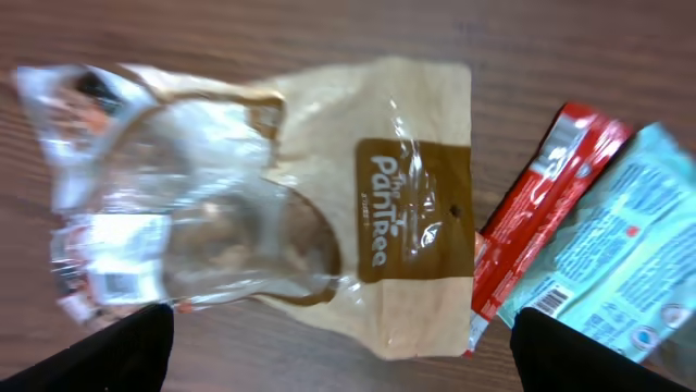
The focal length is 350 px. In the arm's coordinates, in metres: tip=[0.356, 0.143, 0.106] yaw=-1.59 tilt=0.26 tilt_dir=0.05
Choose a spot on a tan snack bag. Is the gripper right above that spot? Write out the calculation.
Tan snack bag: pixel (327, 207)
Spot straight below the gripper: (348, 240)
Offset right in the picture ≈ -0.010 m
Offset up in the picture ≈ 0.015 m
Picture right, in the arm's axes = (cos(yaw), sin(yaw)) = (cos(-1.59), sin(-1.59)) = (-0.019, -1.000)
Picture up, in the arm's axes = (-sin(yaw), cos(yaw)) = (1.000, -0.019)
Move = offset right × picture right + offset up × picture up = -0.010 × (-0.019, -1.000) + 0.015 × (1.000, -0.019) = (0.015, 0.010) m
Goal = tip + move = (0.356, 0.143) + (0.015, 0.010) = (0.371, 0.153) m
Length of the move = √(0.015² + 0.010²) = 0.018 m
Lined up (within 0.02 m)? 0.018 < 0.02, so yes
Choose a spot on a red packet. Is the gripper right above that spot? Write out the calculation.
Red packet: pixel (538, 207)
Spot straight below the gripper: (348, 240)
Offset right in the picture ≈ 0.102 m
Offset up in the picture ≈ 0.013 m
Picture right, in the arm's axes = (cos(yaw), sin(yaw)) = (cos(-1.59), sin(-1.59)) = (-0.019, -1.000)
Picture up, in the arm's axes = (-sin(yaw), cos(yaw)) = (1.000, -0.019)
Move = offset right × picture right + offset up × picture up = 0.102 × (-0.019, -1.000) + 0.013 × (1.000, -0.019) = (0.011, -0.102) m
Goal = tip + move = (0.356, 0.143) + (0.011, -0.102) = (0.367, 0.041) m
Length of the move = √(0.011² + (-0.102)²) = 0.103 m
Lined up (within 0.02 m)? 0.103 ≥ 0.02, so no
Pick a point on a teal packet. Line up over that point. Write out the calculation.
Teal packet: pixel (621, 250)
Spot straight below the gripper: (348, 240)
Offset right in the picture ≈ 0.141 m
Offset up in the picture ≈ -0.007 m
Picture right, in the arm's axes = (cos(yaw), sin(yaw)) = (cos(-1.59), sin(-1.59)) = (-0.019, -1.000)
Picture up, in the arm's axes = (-sin(yaw), cos(yaw)) = (1.000, -0.019)
Move = offset right × picture right + offset up × picture up = 0.141 × (-0.019, -1.000) + (-0.007) × (1.000, -0.019) = (-0.010, -0.141) m
Goal = tip + move = (0.356, 0.143) + (-0.010, -0.141) = (0.346, 0.002) m
Length of the move = √((-0.010)² + (-0.141)²) = 0.141 m
Already lined up (within 0.02 m)? 0.141 ≥ 0.02, so no
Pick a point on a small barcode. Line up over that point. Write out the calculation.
Small barcode: pixel (544, 299)
Spot straight below the gripper: (348, 240)
Offset right in the picture ≈ 0.108 m
Offset up in the picture ≈ -0.038 m
Picture right, in the arm's axes = (cos(yaw), sin(yaw)) = (cos(-1.59), sin(-1.59)) = (-0.019, -1.000)
Picture up, in the arm's axes = (-sin(yaw), cos(yaw)) = (1.000, -0.019)
Move = offset right × picture right + offset up × picture up = 0.108 × (-0.019, -1.000) + (-0.038) × (1.000, -0.019) = (-0.040, -0.107) m
Goal = tip + move = (0.356, 0.143) + (-0.040, -0.107) = (0.316, 0.036) m
Length of the move = √((-0.040)² + (-0.107)²) = 0.114 m
Already lined up (within 0.02 m)? 0.114 ≥ 0.02, so no
